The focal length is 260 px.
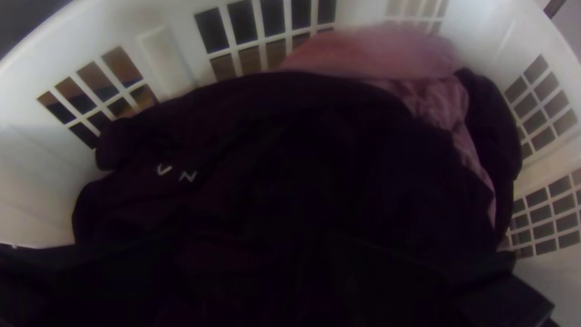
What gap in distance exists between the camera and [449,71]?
0.194m

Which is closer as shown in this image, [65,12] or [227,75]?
[65,12]

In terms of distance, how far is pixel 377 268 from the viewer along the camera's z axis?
0.073 metres

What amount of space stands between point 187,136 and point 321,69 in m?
0.109

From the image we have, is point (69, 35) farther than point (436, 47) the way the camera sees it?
No

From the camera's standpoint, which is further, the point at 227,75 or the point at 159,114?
the point at 227,75

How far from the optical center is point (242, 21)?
0.489 ft

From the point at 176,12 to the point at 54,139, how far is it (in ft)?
0.461

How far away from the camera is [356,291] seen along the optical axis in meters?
0.080

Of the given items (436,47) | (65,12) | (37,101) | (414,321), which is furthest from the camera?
(436,47)

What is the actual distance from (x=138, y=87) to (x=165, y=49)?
3.6 centimetres

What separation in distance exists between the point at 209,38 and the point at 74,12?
0.092 meters

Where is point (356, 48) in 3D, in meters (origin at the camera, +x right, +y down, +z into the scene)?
(0.055, -0.090, 0.183)

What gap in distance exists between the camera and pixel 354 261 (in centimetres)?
8.5

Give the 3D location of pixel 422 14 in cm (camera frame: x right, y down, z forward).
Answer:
(13.2, -14.0, 18.9)

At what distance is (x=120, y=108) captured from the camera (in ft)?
0.516

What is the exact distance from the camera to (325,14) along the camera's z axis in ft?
0.551

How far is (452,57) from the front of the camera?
0.666ft

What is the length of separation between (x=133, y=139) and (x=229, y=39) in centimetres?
9.3

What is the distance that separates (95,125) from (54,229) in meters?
0.108

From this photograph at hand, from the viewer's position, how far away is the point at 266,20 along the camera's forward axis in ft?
0.512

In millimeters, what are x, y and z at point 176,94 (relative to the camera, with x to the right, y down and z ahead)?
(-85, -53, 174)

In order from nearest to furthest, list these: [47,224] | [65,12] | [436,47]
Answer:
[65,12], [47,224], [436,47]
